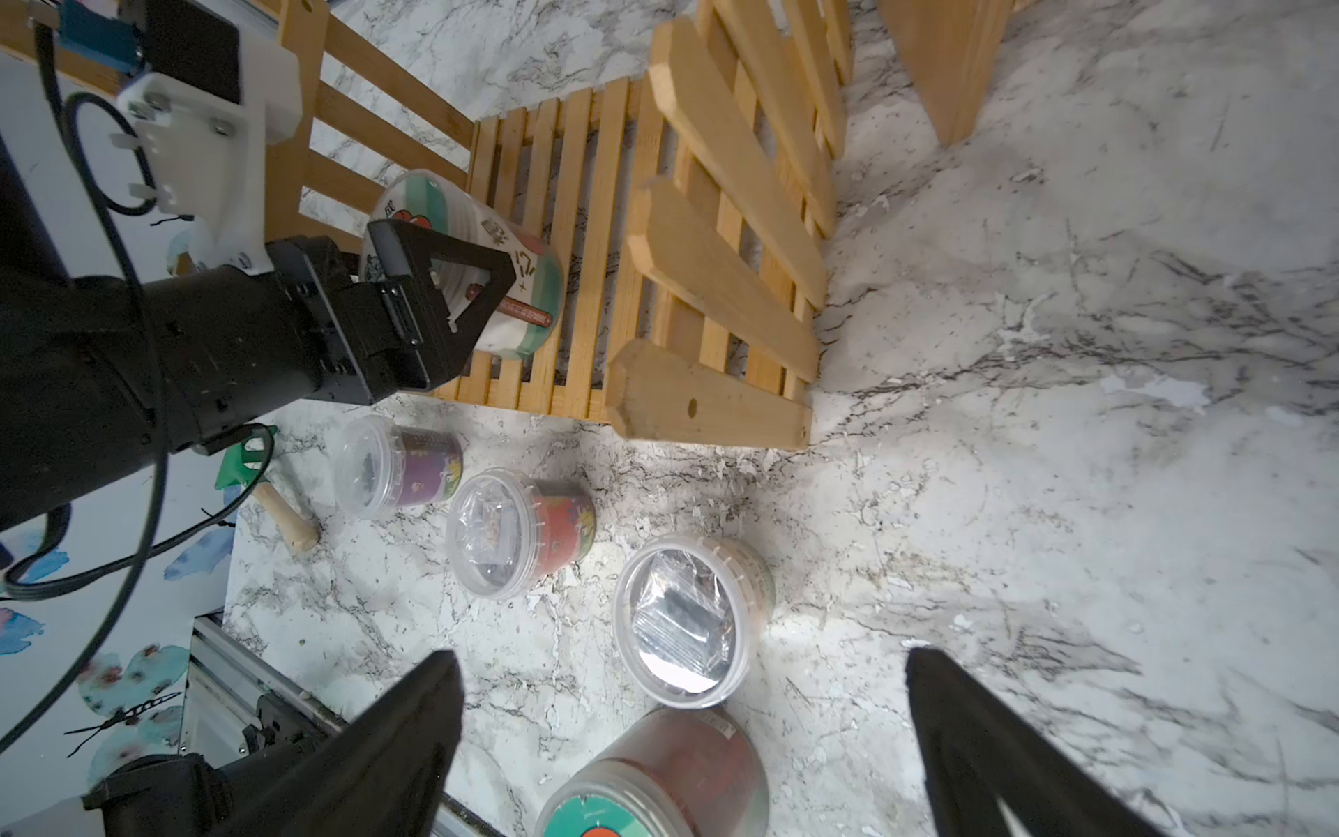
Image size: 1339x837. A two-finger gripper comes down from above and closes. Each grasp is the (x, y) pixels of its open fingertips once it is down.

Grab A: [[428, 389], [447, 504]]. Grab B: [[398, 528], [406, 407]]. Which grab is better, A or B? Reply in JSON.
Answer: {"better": "B", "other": "slips"}

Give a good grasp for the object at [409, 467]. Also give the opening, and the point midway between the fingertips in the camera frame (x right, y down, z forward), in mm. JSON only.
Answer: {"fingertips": [[398, 530], [403, 407]], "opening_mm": 89, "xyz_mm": [-210, 38, 361]}

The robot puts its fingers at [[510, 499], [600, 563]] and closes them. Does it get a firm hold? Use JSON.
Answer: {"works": false, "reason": "finger_hits_object"}

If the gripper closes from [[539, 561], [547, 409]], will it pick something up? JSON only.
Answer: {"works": false, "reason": "finger_hits_object"}

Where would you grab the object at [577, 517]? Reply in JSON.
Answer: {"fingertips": [[524, 452], [537, 607]]}

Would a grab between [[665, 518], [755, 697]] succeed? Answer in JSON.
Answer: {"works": true}

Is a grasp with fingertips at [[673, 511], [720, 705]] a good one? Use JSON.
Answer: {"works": true}

